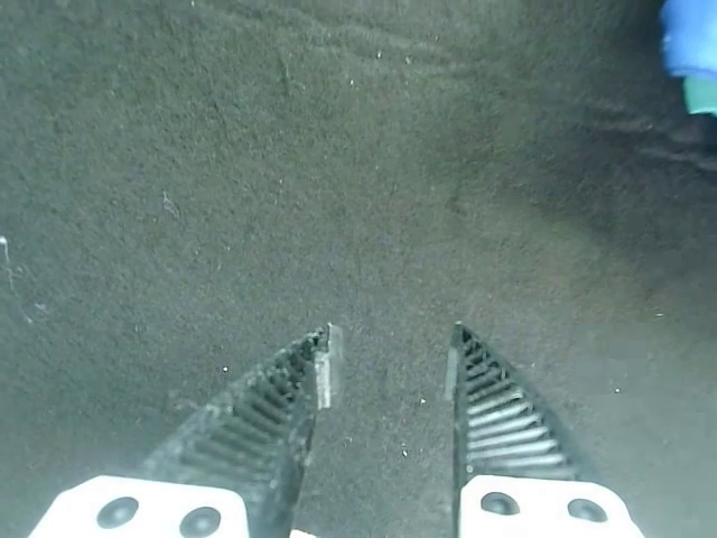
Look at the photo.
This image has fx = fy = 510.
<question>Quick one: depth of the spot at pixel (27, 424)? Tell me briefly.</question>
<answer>Estimated at 22.3 centimeters.</answer>
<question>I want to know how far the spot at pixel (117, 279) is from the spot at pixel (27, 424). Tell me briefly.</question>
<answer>roughly 8.1 centimeters</answer>
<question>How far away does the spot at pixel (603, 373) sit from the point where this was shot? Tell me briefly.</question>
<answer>21.8 centimeters, roughly.</answer>
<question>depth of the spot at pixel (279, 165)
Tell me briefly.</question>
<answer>That's 19.3 centimeters.</answer>
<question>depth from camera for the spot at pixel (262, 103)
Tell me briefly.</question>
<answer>Roughly 18.7 centimeters.</answer>
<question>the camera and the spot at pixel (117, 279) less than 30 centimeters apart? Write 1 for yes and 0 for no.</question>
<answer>1</answer>
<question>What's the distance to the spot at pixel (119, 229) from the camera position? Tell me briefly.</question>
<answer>Approximately 20.0 centimeters.</answer>
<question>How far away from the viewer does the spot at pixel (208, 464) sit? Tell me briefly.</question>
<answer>Close to 8.7 centimeters.</answer>
